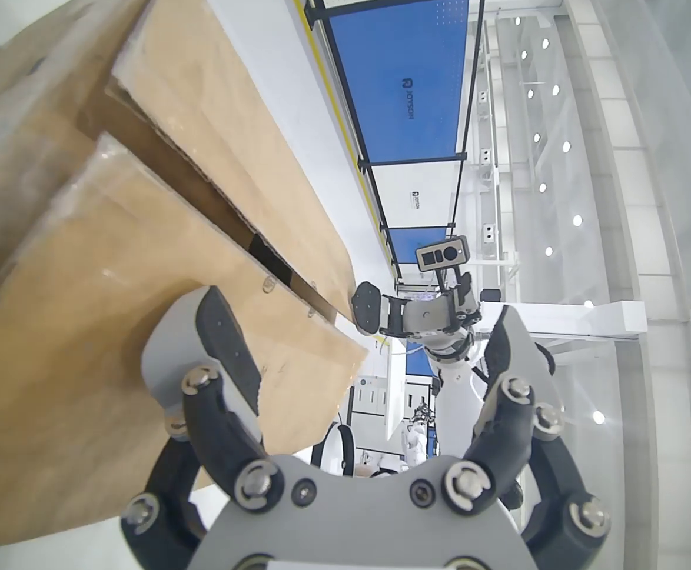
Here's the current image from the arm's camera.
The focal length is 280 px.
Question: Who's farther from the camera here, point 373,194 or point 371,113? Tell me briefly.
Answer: It would be point 373,194.

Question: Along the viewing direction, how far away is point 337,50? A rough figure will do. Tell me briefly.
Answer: The depth is 2.2 m.

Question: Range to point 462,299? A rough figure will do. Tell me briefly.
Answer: I'd estimate 0.3 m.

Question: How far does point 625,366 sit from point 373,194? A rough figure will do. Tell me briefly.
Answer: Approximately 5.0 m.

